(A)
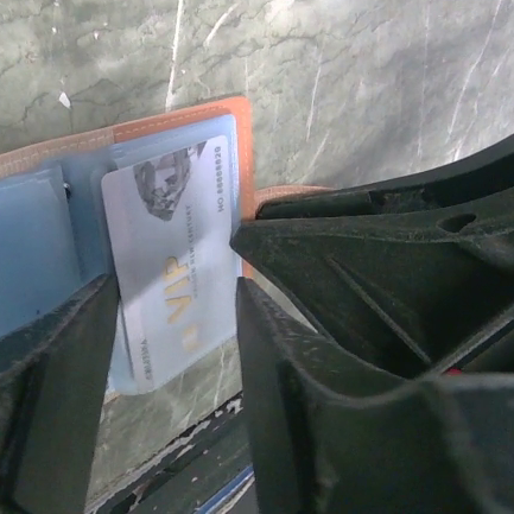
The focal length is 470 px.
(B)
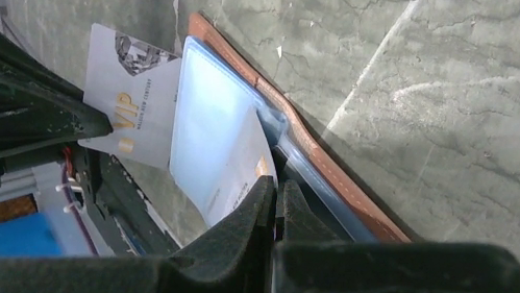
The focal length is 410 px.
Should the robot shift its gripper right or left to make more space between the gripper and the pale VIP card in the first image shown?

right

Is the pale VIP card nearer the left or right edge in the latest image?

left

